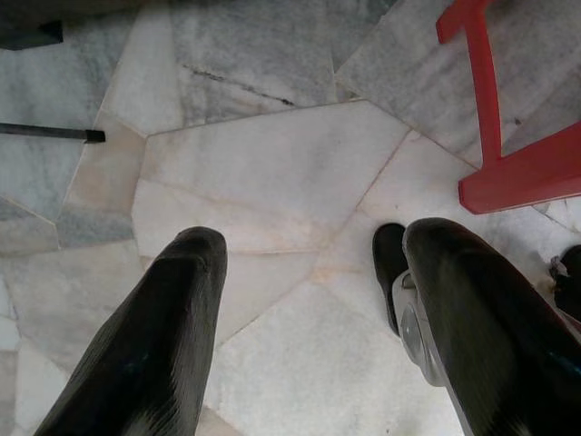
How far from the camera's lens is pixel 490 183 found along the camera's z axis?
51.1 cm

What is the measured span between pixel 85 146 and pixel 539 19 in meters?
0.84

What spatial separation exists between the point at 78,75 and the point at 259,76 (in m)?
0.37

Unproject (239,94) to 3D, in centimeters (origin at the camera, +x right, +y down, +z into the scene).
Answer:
(-10.1, -22.4, 68.0)

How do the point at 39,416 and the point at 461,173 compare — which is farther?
the point at 39,416

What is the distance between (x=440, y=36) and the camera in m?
0.61

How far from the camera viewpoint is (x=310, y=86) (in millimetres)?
657

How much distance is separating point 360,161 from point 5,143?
72.5 cm

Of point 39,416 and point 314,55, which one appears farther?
point 39,416

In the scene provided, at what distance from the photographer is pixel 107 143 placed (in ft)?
2.39

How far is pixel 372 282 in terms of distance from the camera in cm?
65.1

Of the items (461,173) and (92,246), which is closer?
(461,173)

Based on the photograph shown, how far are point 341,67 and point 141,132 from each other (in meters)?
0.40

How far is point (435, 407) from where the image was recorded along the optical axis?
64.0 cm

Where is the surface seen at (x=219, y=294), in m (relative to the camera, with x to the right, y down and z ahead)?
(-0.019, 0.020, 0.093)

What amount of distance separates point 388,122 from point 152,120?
1.454 feet

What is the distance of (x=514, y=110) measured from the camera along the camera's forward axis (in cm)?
60.4

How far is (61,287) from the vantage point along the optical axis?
0.76 metres

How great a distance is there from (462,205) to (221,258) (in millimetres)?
607

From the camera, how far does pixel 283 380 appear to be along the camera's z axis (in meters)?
0.68

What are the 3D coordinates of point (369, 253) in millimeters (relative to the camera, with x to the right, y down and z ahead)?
(131, 65, 651)
